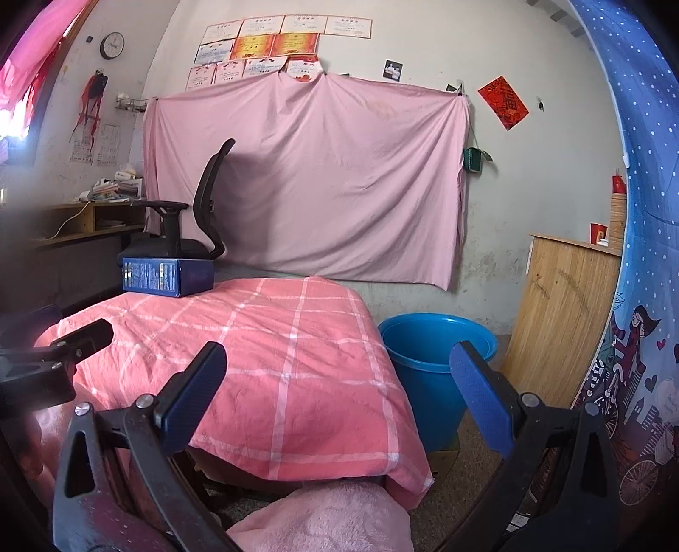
**Question:** how far away is the surface at (146, 312) from the camera in this shot
[centimetres]
**Answer:** About 37 cm.

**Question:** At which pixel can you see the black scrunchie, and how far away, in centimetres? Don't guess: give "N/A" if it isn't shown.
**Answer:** N/A

**Question:** Please identify which of the surface at (189, 243) and the blue plastic bucket is nearest the camera. Don't guess: give "N/A" if it isn't shown.
**Answer:** The blue plastic bucket.

**Question:** Say the depth of the surface at (511, 316). [centimetres]
**Answer:** About 152 cm.

